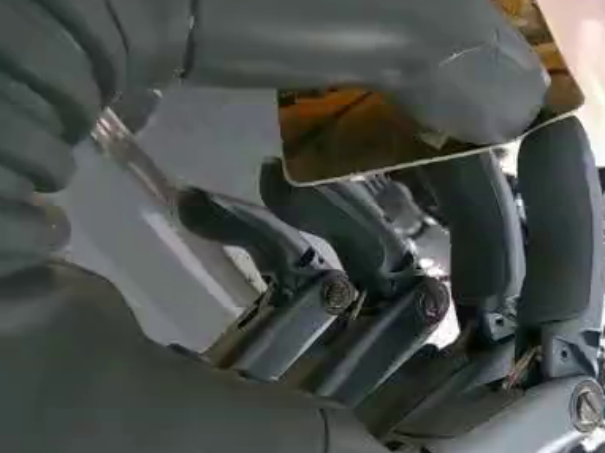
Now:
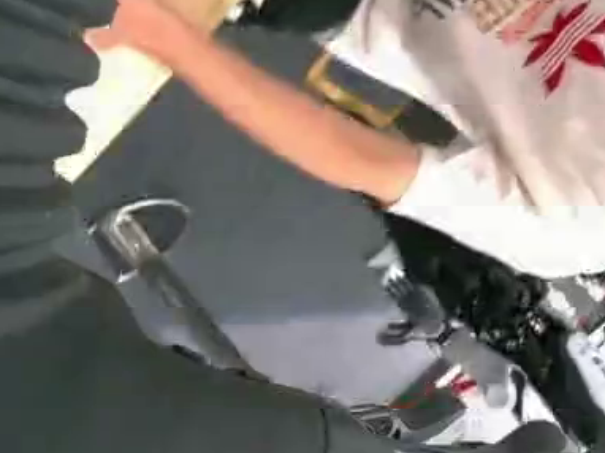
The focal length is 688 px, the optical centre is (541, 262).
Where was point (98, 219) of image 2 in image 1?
hidden
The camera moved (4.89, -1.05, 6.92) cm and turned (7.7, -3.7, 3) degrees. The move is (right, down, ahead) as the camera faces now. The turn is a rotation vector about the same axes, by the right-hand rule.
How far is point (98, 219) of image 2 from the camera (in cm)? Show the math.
Same point in image 1: hidden, so can't triangulate
Depth ≈ 190.2 cm
